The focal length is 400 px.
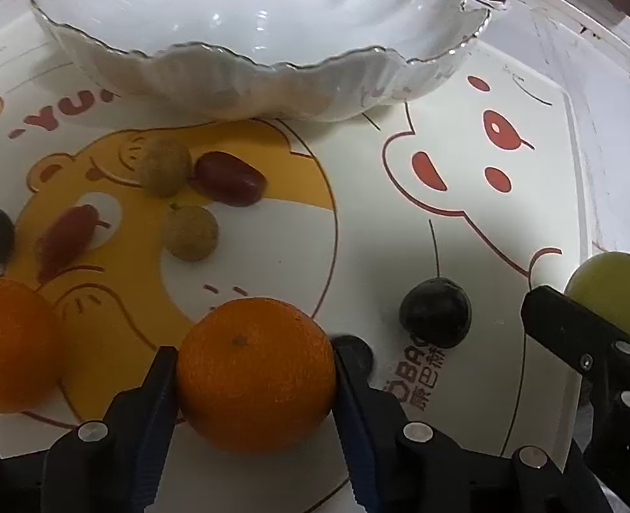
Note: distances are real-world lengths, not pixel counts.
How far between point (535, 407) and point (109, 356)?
0.589ft

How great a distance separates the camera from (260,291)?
0.513 feet

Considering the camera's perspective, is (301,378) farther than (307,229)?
No

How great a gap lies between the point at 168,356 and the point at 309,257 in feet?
0.261

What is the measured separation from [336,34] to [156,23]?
13.2cm

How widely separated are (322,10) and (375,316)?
259 mm

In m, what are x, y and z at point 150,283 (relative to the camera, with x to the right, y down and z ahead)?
(-0.065, 0.011, 0.148)

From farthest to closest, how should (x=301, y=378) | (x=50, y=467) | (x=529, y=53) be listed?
(x=529, y=53), (x=301, y=378), (x=50, y=467)

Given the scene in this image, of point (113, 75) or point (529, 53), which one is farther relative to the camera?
point (529, 53)

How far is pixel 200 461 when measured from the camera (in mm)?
119

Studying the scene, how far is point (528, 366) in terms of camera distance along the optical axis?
161mm

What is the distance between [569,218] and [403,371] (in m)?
0.162

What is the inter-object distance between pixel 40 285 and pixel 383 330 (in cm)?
14.3

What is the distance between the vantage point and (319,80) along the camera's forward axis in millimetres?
142

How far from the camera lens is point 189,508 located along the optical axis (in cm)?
10.9

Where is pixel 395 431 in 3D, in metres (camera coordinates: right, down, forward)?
(0.019, 0.038, 0.081)

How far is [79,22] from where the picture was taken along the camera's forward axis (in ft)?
0.602

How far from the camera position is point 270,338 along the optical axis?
0.102 metres

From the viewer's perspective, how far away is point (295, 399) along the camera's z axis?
0.096m

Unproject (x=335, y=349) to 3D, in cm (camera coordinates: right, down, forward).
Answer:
(0.6, 2.7, 11.6)

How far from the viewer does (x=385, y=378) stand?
14.7 centimetres

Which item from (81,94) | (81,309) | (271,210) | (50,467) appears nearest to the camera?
(50,467)
